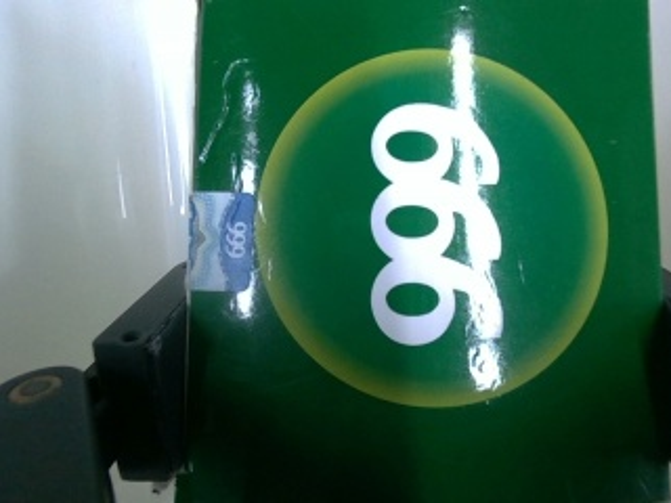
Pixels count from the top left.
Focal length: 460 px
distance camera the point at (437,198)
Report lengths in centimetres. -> 7.4 cm
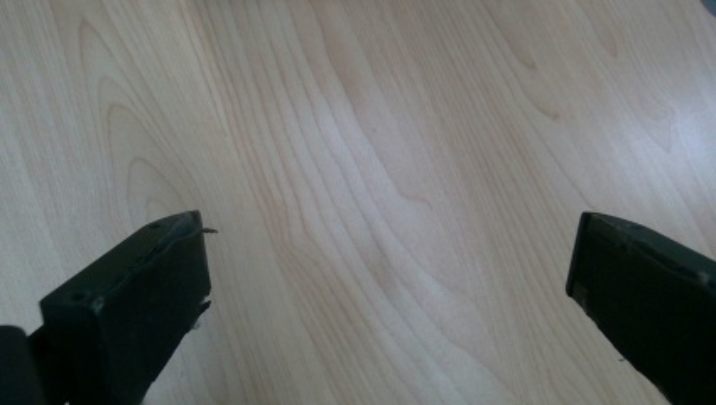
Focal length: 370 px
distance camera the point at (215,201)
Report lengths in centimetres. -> 18.1 cm
